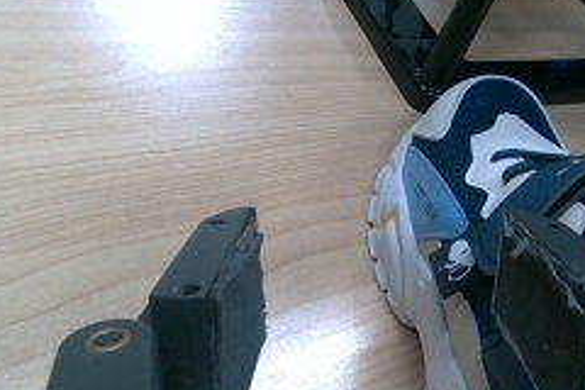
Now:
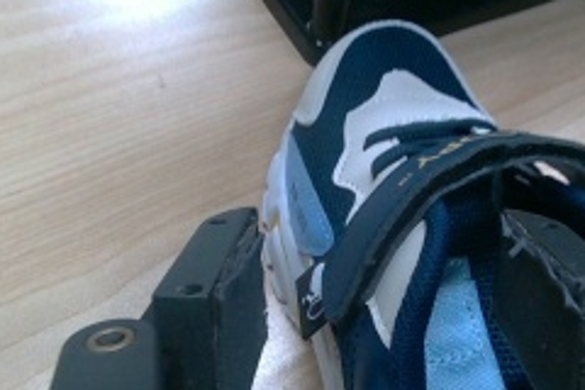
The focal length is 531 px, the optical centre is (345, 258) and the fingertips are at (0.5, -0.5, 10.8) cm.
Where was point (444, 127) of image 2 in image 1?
[556, 156]
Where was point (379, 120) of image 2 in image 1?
[501, 144]
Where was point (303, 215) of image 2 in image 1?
[432, 207]
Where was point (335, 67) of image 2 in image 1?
[459, 99]
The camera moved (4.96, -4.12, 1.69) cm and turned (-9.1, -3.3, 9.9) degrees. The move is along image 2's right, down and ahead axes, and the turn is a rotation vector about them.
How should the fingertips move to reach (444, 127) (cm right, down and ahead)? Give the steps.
Same point in image 1: (556, 156)
Lens distortion: small
Corrected for the turn = (556, 156) rotated by (9.1, 3.3, -9.9) degrees = (574, 21)
Parallax in x = 574 - 444 = 130 px
Pixels from centre = 574 - 345 = 229 px
Depth = (focal length × move right - pixels from centre × move ahead) / parallax = (531 × 4.96 - 229 × 1.69) / 130 = (2633.76 - 387.01) / 130 = 2246.75 / 130 = 17.3 cm
Right of the camera = (x - centre x) × depth / focal length = (444 - 345) × 17.3 / 531 = 3.2 cm
Down from the camera = (y - centre y) × depth / focal length = (127 - 258) × 17.3 / 531 = -4.3 cm
Offset = (right, down, depth) - fingertips = (3.2, -4.3, 17.3) - (0.5, -0.5, 10.8) = (2.7, -3.8, 6.5) cm
Between the fingers? no
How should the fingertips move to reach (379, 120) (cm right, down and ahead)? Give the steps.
Same point in image 1: (501, 144)
Lens distortion: small
Corrected for the turn = (501, 144) rotated by (9.1, 3.3, -9.9) degrees = (513, 19)
Parallax in x = 513 - 379 = 134 px
Pixels from centre = 513 - 345 = 168 px
Depth = (focal length × move right - pixels from centre × move ahead) / parallax = (531 × 4.96 - 168 × 1.69) / 134 = (2633.76 - 283.92) / 134 = 2349.84 / 134 = 17.5 cm
Right of the camera = (x - centre x) × depth / focal length = (379 - 345) × 17.5 / 531 = 1.1 cm
Down from the camera = (y - centre y) × depth / focal length = (120 - 258) × 17.5 / 531 = -4.5 cm
Offset = (right, down, depth) - fingertips = (1.1, -4.5, 17.5) - (0.5, -0.5, 10.8) = (0.6, -4.0, 6.7) cm
Between the fingers? no
